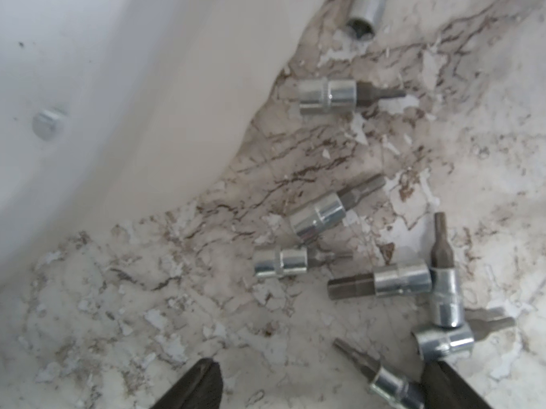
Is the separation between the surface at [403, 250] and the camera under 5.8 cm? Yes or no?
no
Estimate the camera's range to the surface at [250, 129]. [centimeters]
9.9
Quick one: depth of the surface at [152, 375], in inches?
4.3
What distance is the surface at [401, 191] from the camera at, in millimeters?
88
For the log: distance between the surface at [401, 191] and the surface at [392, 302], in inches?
1.5
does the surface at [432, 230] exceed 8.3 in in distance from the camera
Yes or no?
no
